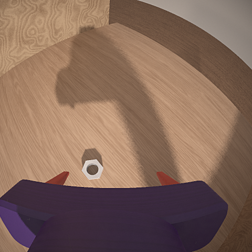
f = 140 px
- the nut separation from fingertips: 9.2 cm.
